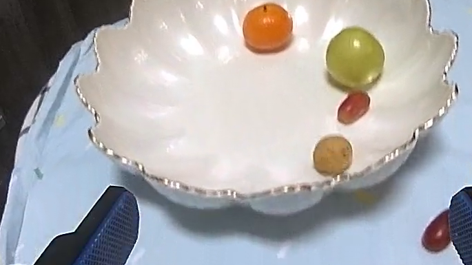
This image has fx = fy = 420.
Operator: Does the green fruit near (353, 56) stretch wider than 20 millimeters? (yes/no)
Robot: yes
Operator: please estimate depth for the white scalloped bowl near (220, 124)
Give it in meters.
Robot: 0.329
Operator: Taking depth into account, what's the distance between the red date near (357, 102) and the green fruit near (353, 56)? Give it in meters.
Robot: 0.037
